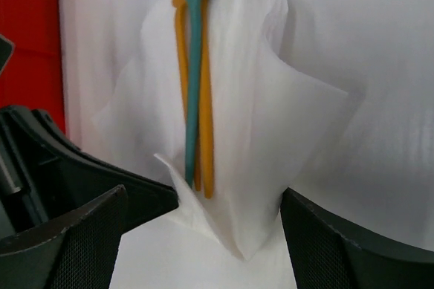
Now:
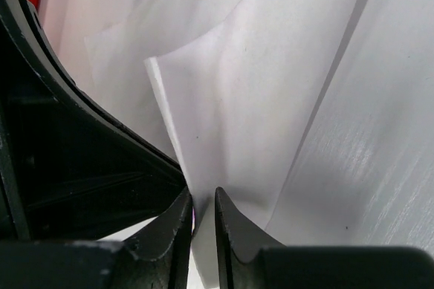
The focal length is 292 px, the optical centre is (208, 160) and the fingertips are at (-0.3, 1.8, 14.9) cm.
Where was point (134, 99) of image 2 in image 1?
[129, 145]
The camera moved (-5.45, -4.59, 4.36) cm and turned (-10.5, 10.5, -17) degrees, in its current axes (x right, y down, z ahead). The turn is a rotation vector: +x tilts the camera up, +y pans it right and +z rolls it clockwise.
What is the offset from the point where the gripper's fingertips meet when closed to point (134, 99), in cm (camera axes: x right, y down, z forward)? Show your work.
Match in image 1: (129, 145)
Lens distortion: small
Corrected for the turn = (129, 145) rotated by (10.5, -10.5, 17) degrees = (82, 54)
Disparity in x = 82 − 134 = -52 px
Pixels from centre = 82 − 208 = -126 px
Depth = (focal length × move right − pixels from centre × move ahead) ÷ disparity = (292 × (-5.45) − (-126) × 4.36) ÷ (-52) = (-1591.4 − (-549.36)) ÷ (-52) = -1042.04 ÷ (-52) = 20.0 cm
Right of the camera = (x − centre x) × depth ÷ focal length = (134 − 208) × 20.0 ÷ 292 = -5.1 cm
Down from the camera = (y − centre y) × depth ÷ focal length = (99 − 160) × 20.0 ÷ 292 = -4.2 cm
Offset = (right, down, depth) − fingertips = (-5.1, -4.2, 20.0) − (-0.3, 1.8, 14.9) = (-4.8, -6.0, 5.1) cm
Would closing now pinch that exact spot? no
